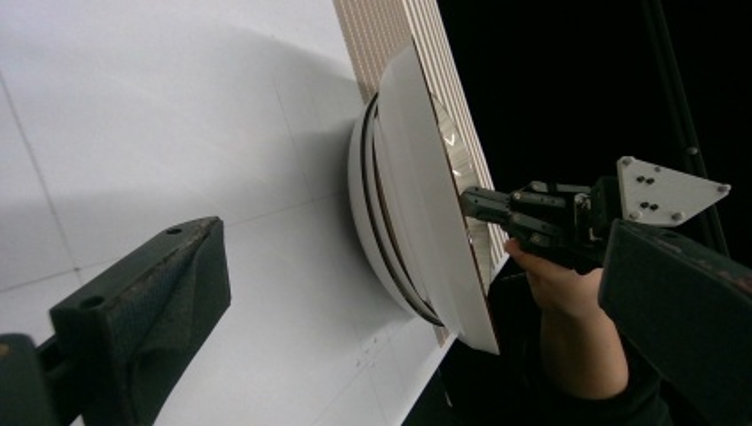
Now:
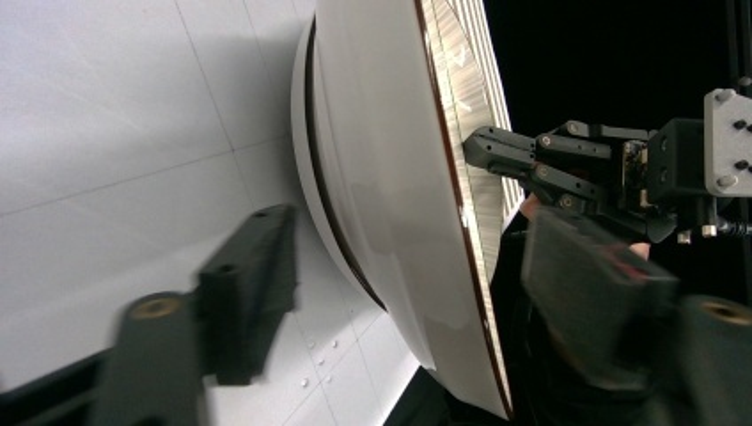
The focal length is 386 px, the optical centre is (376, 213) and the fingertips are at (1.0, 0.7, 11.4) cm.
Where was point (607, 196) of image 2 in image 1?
[565, 233]
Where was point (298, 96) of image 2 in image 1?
[355, 169]
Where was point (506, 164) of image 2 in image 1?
[490, 213]
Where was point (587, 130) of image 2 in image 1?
[546, 187]
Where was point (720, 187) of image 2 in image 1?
[632, 219]
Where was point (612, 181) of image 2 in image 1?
[568, 223]
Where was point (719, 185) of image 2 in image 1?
[631, 218]
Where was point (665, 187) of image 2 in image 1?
[601, 223]
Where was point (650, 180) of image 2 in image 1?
[594, 220]
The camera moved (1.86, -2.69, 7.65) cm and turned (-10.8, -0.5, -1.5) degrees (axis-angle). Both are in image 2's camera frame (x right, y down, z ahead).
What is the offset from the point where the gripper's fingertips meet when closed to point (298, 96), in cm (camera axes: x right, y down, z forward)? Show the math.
In image 1: (355, 169)
Lens distortion: small
With the camera's turn undone = (355, 169) rotated by (10.8, 0.5, 1.5) degrees = (360, 92)
Disparity in x = 360 − 298 = 62 px
Pixels from centre = 360 − 376 = -16 px
Depth = (focal length × move right − pixels from centre × move ahead) / disparity = (386 × 1.86 − (-16) × 7.65) / 62 = (717.96 − (-122.4)) / 62 = 840.36 / 62 = 13.6 cm
Right of the camera = (x − centre x) × depth / focal length = (298 − 376) × 13.6 / 386 = -2.7 cm
Down from the camera = (y − centre y) × depth / focal length = (96 − 213) × 13.6 / 386 = -4.1 cm
From the fingertips = (right, down, depth) − fingertips = (-2.7, -4.1, 13.6) − (1.0, 0.7, 11.4) = (-3.7, -4.8, 2.2) cm
Between the fingers? no
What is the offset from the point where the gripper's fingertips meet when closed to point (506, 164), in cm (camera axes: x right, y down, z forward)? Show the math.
In image 1: (490, 213)
Lens distortion: small
With the camera's turn undone = (490, 213) rotated by (10.8, 0.5, 1.5) degrees = (497, 142)
Disparity in y = 142 − 164 = -22 px
Pixels from centre = 142 − 213 = -71 px
Depth = (focal length × move down − pixels from centre × move ahead) / disparity = (386 × (-2.69) − (-71) × 7.65) / (-22) = (-1038.34 − (-543.15)) / (-22) = -495.19 / (-22) = 22.5 cm
Right of the camera = (x − centre x) × depth / focal length = (506 − 376) × 22.5 / 386 = 7.6 cm
Down from the camera = (y − centre y) × depth / focal length = (164 − 213) × 22.5 / 386 = -2.9 cm
From the fingertips = (right, down, depth) − fingertips = (7.6, -2.9, 22.5) − (1.0, 0.7, 11.4) = (6.6, -3.6, 11.1) cm
Between the fingers? no
